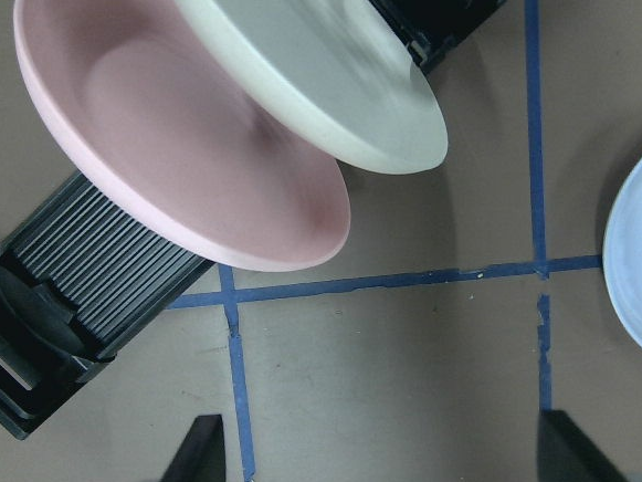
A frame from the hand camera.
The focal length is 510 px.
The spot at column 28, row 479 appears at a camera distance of 41.5 cm.
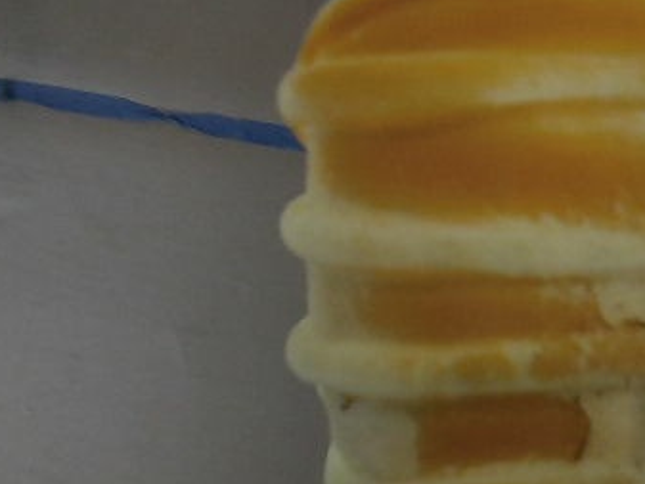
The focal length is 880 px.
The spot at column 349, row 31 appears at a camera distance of 14.5 cm.
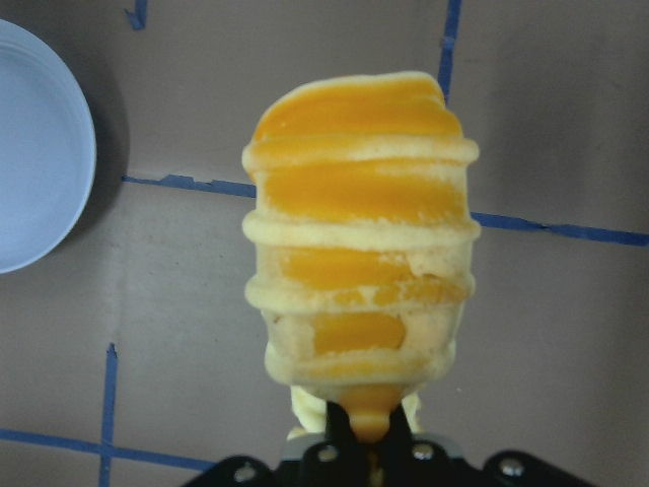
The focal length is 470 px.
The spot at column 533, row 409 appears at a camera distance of 38.7 cm.
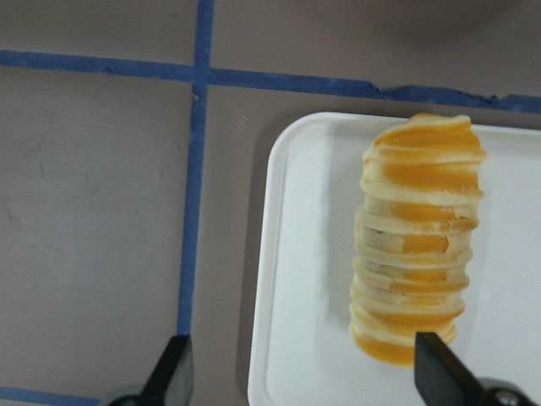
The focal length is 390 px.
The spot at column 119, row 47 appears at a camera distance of 24.1 cm.
